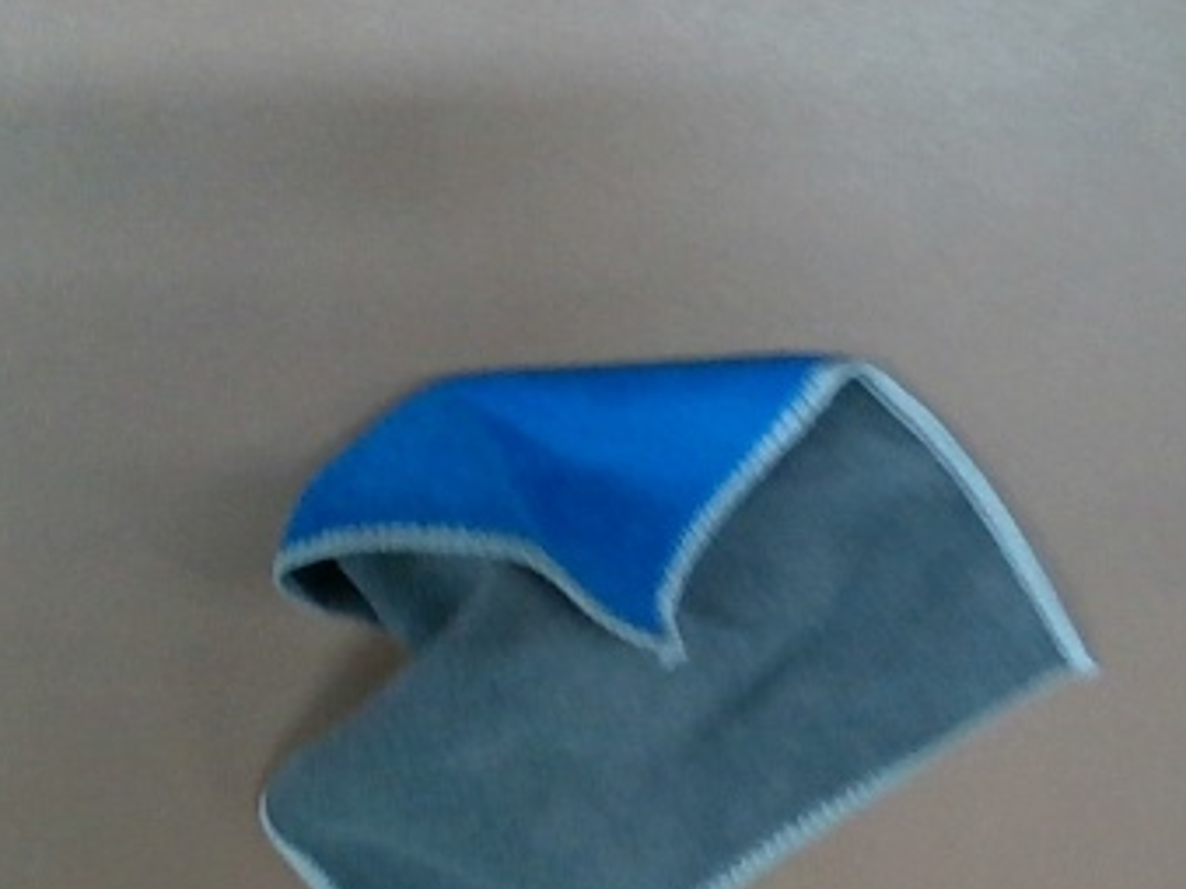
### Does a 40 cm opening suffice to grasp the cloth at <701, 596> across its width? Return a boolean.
true

